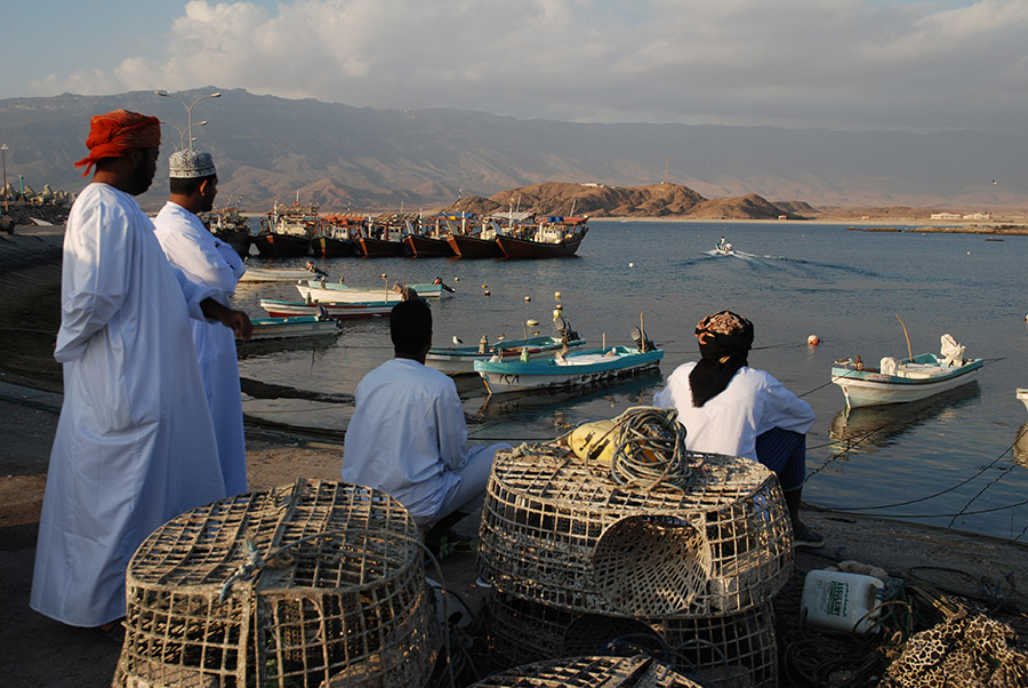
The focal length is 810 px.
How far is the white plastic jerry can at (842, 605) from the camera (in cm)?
316.4
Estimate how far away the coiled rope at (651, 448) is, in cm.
291.8
